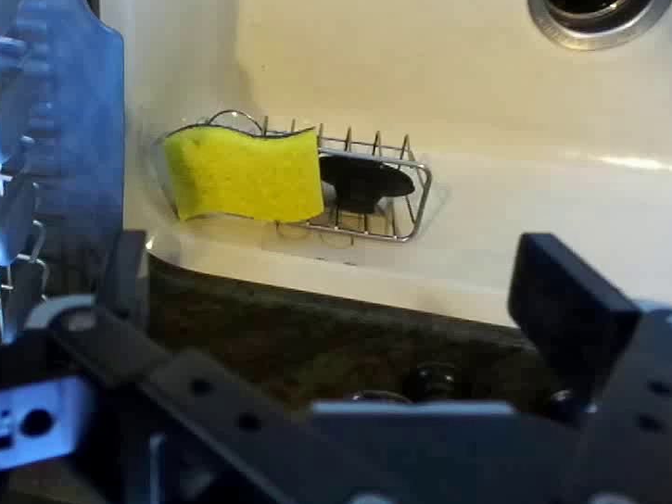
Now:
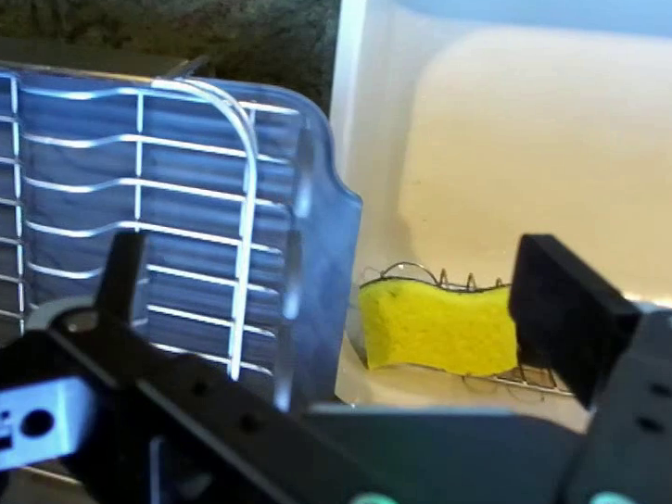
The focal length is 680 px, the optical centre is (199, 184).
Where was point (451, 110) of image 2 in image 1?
out of view
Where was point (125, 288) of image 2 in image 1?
on the gripper
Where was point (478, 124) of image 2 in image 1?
out of view
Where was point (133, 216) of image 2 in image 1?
out of view
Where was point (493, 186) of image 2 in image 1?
[332, 27]
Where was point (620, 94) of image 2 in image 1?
out of view
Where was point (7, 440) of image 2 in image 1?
on the gripper
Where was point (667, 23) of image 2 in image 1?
out of view
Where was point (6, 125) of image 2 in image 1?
out of view
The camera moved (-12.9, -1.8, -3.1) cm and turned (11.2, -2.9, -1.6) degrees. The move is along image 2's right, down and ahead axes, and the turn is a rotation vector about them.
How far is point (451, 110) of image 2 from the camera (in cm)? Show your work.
Same point in image 1: out of view, so can't triangulate
Depth ~ 63.7 cm
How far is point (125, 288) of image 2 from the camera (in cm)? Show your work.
Same point in image 1: it moves with the camera, so can't triangulate
Depth ~ 12.9 cm
